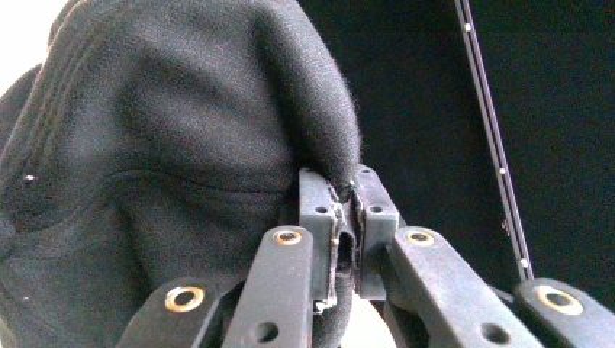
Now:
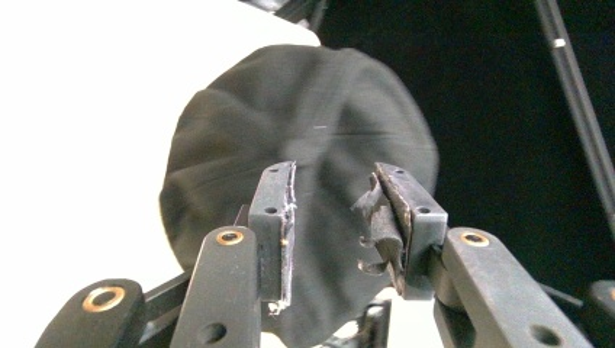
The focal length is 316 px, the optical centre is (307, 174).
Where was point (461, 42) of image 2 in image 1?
[392, 19]
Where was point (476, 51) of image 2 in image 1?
[404, 28]
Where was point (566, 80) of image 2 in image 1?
[471, 59]
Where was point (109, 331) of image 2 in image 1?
on the gripper
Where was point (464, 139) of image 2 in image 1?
[391, 108]
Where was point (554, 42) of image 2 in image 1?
[464, 26]
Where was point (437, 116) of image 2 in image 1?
[369, 86]
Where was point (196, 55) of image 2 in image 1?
out of view
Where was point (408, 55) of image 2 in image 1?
[345, 28]
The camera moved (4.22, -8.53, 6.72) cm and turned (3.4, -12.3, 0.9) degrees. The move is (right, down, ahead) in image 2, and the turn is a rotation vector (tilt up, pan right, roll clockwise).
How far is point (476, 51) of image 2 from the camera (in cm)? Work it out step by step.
In image 1: (404, 28)
Lens distortion: small
Without the rotation = (404, 28) rotated by (-3.4, 12.3, -0.9) degrees = (478, 36)
Shift in y = 36 - 51 = -15 px
Pixels from centre = 36 - 174 = -138 px
Depth = (focal length * move down - pixels from centre * move ahead) / shift = (316 * (-8.53) - (-138) * 6.72) / (-15) = (-2695.48 - (-927.36)) / (-15) = -1768.12 / (-15) = 117.9 cm
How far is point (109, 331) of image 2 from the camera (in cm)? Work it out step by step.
In image 1: it moves with the camera, so can't triangulate
Depth by eye ≈ 4.9 cm
